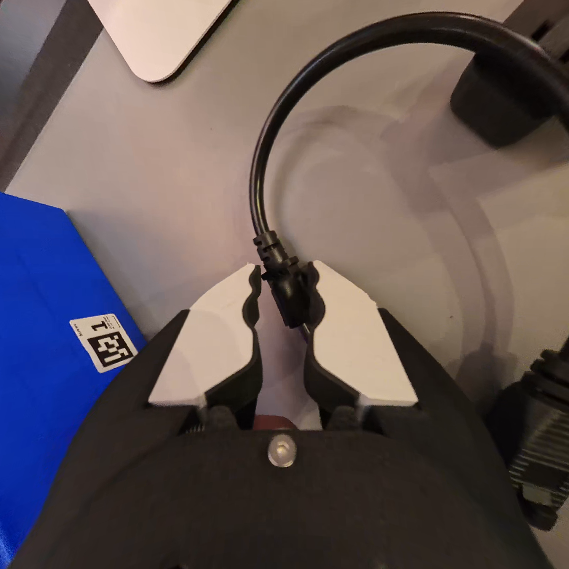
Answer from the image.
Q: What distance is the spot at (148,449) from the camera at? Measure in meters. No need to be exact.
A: 0.05 m
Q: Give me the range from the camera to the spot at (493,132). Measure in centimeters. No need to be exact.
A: 11 cm
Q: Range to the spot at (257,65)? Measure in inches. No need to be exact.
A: 6 in
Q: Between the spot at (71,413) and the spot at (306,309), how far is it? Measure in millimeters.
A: 125 mm
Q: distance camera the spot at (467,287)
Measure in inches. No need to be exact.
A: 5 in
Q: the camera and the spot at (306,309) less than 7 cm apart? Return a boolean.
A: False
